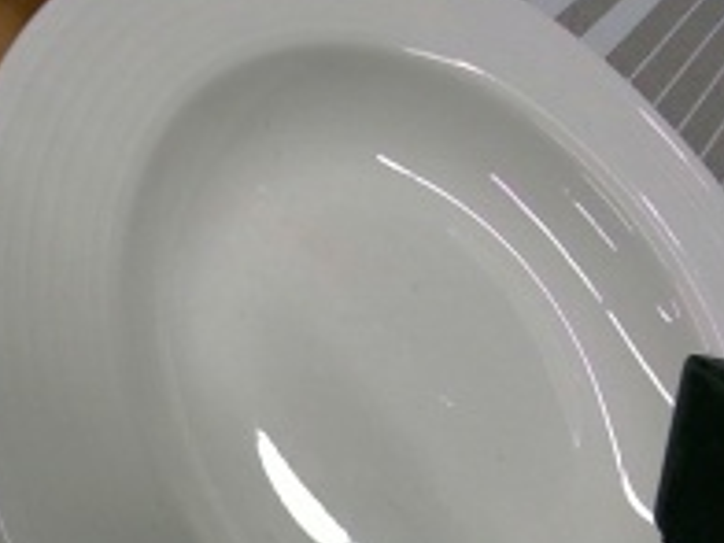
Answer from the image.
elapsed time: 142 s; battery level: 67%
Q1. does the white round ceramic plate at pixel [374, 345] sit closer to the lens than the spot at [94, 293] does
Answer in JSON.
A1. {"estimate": false}

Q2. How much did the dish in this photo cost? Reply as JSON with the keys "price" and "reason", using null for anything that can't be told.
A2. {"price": null, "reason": "The photo doesn't show what the dish cost."}

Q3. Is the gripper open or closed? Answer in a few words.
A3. Can't tell; only one part shows.

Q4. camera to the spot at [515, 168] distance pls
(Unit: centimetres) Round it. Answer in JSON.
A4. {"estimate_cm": 22}

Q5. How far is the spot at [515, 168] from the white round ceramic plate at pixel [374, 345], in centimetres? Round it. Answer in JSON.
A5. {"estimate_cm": 7}

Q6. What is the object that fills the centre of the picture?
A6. It is a shiny white plate with a wide rim.

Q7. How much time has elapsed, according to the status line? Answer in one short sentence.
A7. The elapsed time is 142 s.

